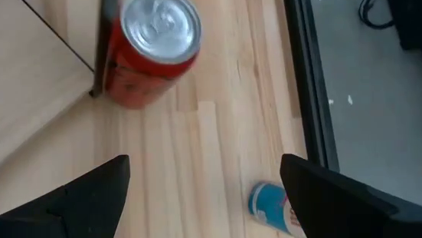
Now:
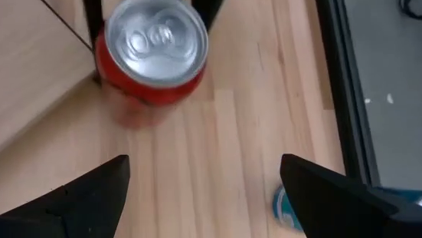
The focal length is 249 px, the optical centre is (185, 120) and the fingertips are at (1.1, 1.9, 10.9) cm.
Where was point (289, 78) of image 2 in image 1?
[263, 90]
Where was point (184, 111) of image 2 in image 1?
[170, 121]
